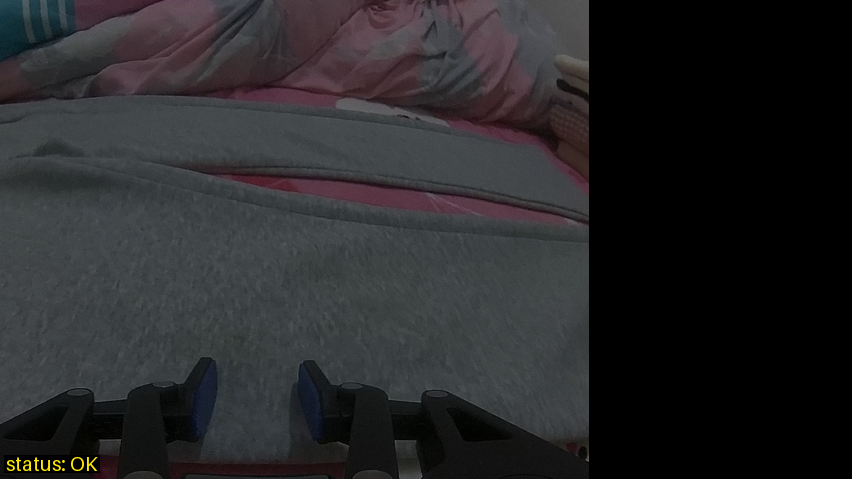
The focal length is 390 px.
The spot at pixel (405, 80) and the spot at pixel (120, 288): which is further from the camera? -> spot at pixel (405, 80)
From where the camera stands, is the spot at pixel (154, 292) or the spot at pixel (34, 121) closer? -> spot at pixel (154, 292)
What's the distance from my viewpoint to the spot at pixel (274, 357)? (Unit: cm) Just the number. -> 17.6
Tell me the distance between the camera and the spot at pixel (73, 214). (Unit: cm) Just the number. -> 24.1
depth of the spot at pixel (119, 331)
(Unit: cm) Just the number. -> 17.0
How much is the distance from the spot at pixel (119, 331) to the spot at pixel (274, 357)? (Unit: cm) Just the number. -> 7.5
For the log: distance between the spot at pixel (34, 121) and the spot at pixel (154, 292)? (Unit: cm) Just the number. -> 35.4
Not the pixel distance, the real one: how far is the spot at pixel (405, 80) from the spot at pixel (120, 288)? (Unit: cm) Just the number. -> 54.6
